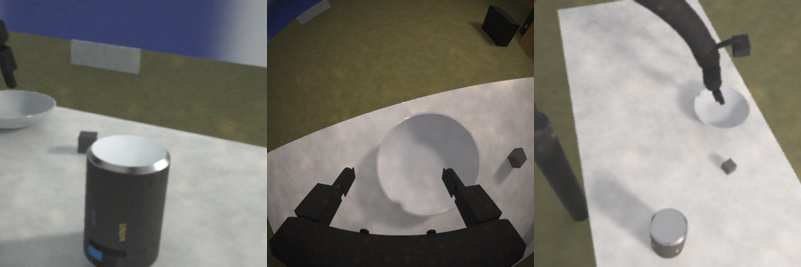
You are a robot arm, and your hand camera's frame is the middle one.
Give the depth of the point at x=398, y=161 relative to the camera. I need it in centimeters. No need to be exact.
20 centimeters
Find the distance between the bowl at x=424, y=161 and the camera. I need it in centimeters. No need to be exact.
20 centimeters
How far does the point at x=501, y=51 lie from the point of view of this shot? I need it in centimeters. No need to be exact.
87 centimeters
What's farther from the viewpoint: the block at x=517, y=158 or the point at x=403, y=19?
The point at x=403, y=19
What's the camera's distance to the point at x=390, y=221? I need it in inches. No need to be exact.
8 inches
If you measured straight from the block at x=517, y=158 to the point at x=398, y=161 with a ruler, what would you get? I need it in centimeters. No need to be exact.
21 centimeters
